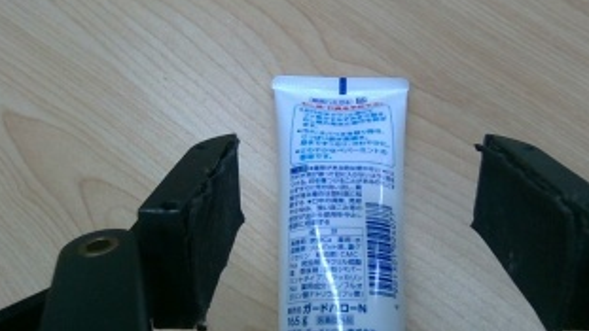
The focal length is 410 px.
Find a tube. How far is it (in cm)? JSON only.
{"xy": [339, 222], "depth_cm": 14.1}
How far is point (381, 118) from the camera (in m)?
0.172
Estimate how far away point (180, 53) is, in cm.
20.5
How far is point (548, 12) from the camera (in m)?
0.210
